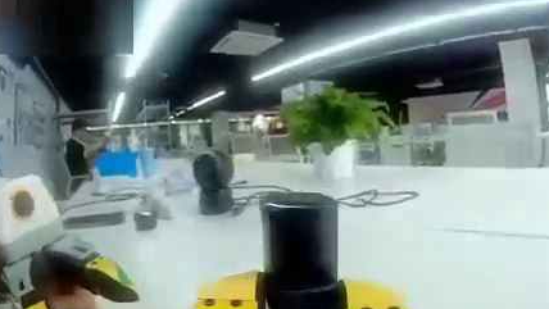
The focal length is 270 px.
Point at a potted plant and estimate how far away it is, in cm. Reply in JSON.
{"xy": [335, 118], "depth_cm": 83.2}
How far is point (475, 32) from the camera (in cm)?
383.9
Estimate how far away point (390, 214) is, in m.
0.494
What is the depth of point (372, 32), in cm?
403.0
